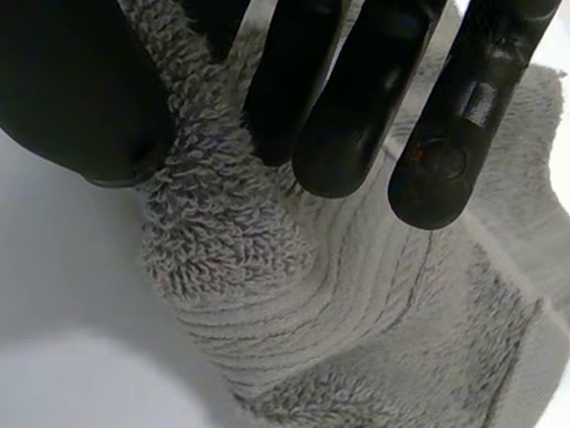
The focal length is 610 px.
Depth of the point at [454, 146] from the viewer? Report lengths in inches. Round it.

5

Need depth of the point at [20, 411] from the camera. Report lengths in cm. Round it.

13

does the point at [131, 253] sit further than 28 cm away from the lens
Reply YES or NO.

NO

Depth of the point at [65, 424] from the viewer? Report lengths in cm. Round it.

13

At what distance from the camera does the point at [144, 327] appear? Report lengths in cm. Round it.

15

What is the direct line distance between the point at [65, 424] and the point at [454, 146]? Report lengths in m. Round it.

0.10

